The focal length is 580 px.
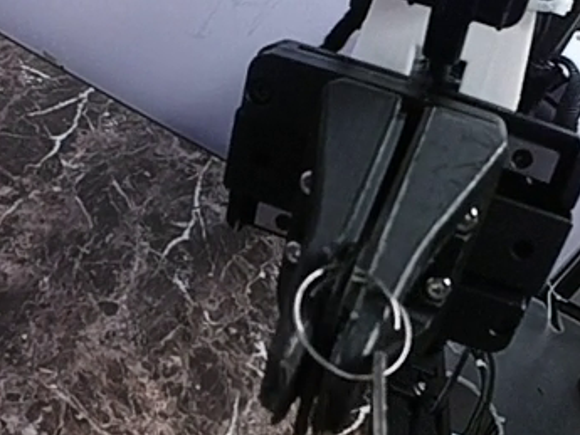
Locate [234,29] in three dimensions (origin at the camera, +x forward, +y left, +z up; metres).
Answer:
(0.689, 0.072, 0.231)

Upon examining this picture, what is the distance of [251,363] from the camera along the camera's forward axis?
1.565 feet

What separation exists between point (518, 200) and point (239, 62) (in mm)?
599

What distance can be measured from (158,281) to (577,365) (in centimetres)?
56.5

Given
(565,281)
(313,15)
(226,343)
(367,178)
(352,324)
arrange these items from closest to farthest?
(352,324) → (367,178) → (226,343) → (313,15) → (565,281)

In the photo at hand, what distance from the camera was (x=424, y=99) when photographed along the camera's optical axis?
0.459 ft

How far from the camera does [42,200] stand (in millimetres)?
498

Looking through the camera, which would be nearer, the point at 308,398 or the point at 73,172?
the point at 308,398

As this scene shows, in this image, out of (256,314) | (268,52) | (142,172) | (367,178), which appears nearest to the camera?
(367,178)

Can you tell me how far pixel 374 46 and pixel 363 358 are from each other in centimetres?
10.1

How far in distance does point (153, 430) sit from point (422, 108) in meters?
0.33

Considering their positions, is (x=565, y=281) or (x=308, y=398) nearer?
(x=308, y=398)

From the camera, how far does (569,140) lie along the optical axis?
150 millimetres

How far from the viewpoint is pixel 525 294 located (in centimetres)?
16.0

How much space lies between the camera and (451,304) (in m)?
0.16

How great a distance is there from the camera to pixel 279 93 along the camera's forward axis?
0.15 meters

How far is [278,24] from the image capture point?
2.214 feet

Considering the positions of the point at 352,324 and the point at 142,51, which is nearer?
the point at 352,324

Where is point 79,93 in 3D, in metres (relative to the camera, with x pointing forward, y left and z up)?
(0.652, 0.254, 0.144)

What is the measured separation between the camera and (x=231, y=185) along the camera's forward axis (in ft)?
0.59

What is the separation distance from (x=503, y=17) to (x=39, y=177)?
0.49 m

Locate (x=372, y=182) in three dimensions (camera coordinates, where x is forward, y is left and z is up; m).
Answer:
(0.118, -0.017, 0.007)

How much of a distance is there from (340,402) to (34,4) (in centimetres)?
79.5
